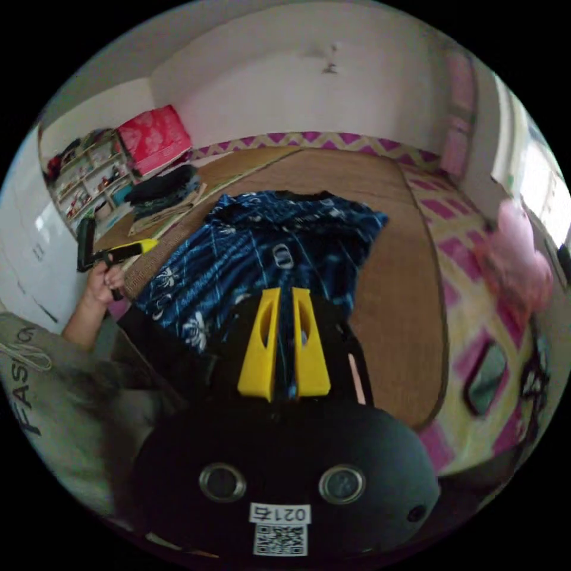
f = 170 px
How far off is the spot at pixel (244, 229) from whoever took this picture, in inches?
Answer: The spot at pixel (244, 229) sits about 23.2 in away.
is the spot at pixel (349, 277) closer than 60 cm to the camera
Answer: yes
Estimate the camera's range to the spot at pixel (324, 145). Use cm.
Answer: It's roughly 160.4 cm from the lens.
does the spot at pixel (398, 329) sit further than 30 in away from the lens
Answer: no
